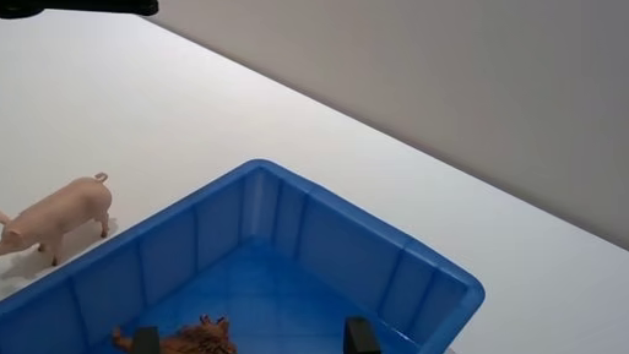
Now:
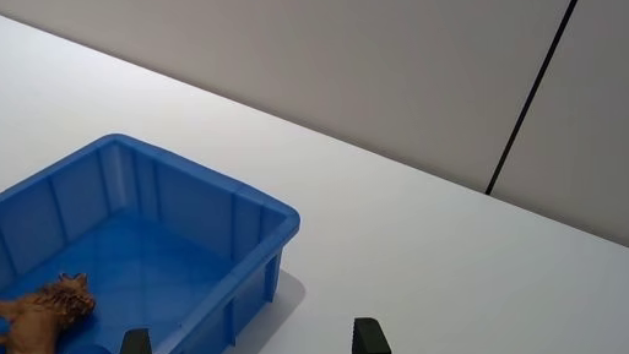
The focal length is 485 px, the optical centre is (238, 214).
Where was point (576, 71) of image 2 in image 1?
out of view
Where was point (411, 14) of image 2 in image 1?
[610, 52]
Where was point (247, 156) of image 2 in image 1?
[381, 189]
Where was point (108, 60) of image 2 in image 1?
[225, 63]
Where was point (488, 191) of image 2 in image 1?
out of view
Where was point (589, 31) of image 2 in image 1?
out of view
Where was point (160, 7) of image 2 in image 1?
[291, 14]
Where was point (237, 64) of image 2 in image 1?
[371, 83]
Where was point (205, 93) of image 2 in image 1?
[329, 111]
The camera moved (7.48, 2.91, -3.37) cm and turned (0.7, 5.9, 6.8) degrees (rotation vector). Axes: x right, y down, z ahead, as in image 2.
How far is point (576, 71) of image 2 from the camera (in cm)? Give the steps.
Same point in image 1: out of view, so can't triangulate
Depth ≈ 37.3 cm
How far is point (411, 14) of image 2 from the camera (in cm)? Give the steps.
Same point in image 1: (610, 52)
Lens distortion: small
Corrected for the turn = (610, 52) rotated by (-0.7, -5.9, -6.8) degrees = (516, 32)
Disparity in x = 516 - 411 = 105 px
Pixels from centre = 516 - 238 = 278 px
Depth = (focal length * move right - pixels from centre * move ahead) / disparity = (485 * 7.48 - 278 * (-3.37)) / 105 = (3627.8 - (-936.86)) / 105 = 4564.66 / 105 = 43.5 cm
